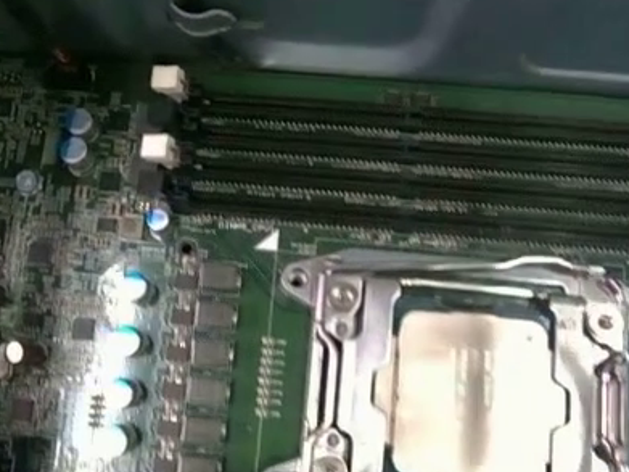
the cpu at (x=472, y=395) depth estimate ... 17.1 cm
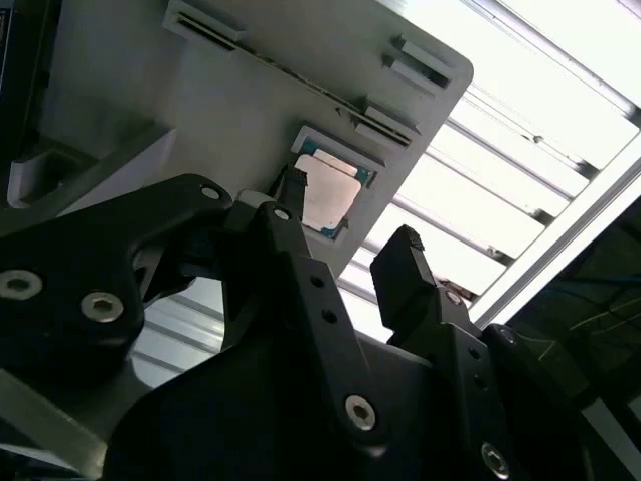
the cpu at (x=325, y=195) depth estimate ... 24.8 cm
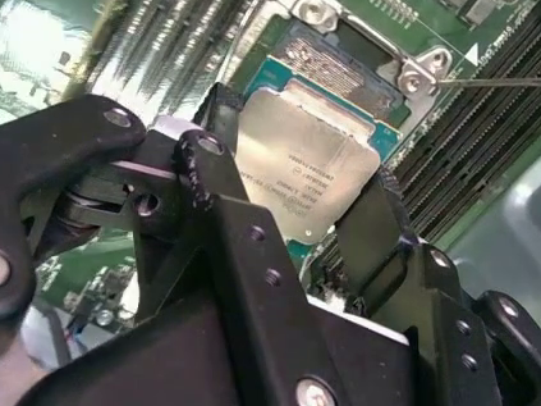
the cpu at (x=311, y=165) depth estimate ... 14.6 cm
